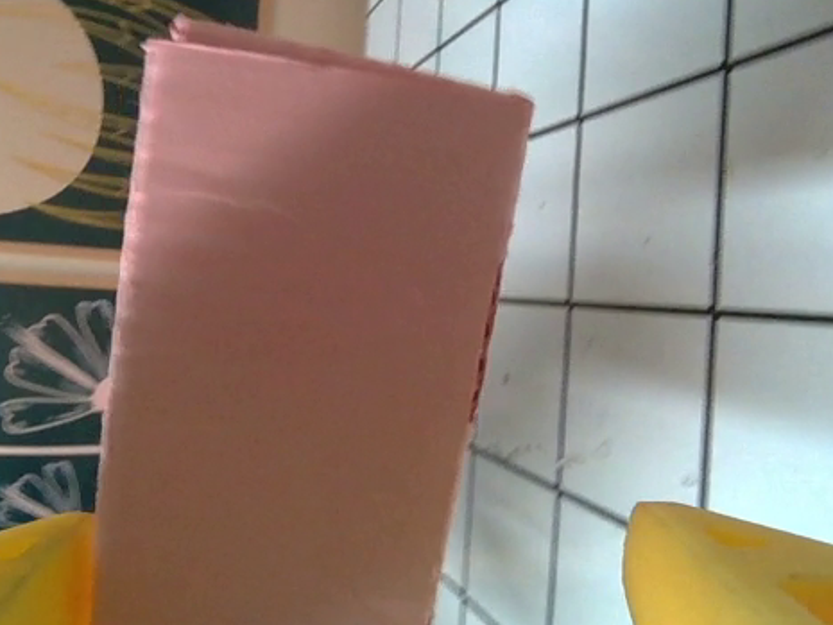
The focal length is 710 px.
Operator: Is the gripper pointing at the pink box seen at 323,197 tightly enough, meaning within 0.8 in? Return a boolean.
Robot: False
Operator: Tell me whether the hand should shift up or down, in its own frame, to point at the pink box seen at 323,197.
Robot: Up
